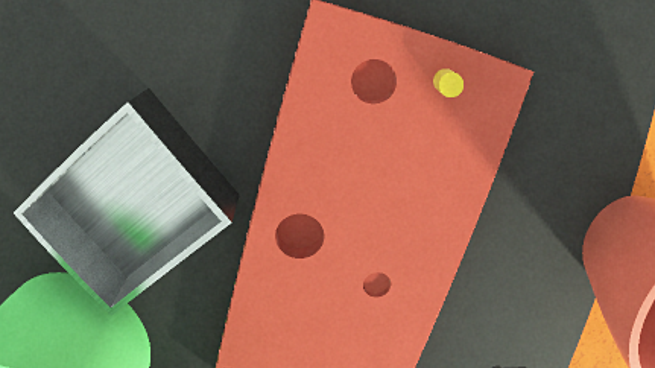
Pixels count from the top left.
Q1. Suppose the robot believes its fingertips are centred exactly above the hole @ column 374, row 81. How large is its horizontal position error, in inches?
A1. 2.6

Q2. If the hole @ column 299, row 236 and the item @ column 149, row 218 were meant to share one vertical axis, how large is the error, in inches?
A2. 2.8

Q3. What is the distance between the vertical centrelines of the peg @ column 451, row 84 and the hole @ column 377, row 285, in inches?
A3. 3.6

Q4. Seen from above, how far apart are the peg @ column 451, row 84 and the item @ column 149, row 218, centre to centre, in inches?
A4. 5.3

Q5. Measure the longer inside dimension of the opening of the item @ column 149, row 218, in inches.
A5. 2.5

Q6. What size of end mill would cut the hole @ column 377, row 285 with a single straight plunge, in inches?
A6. 0.5

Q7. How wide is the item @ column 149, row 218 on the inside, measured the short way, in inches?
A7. 2.1

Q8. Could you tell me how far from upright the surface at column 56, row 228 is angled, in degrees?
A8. 0

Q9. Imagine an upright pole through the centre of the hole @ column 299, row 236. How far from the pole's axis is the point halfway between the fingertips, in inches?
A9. 0.7

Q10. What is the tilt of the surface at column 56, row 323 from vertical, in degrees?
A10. 2

